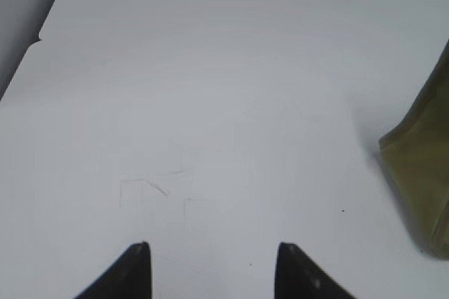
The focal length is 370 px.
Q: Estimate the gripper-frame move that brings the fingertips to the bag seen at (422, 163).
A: 21.1 centimetres right, 5.2 centimetres down, 25.5 centimetres forward.
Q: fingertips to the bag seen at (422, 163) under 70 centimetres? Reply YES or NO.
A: YES.
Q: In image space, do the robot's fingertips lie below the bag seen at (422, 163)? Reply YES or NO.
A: YES.
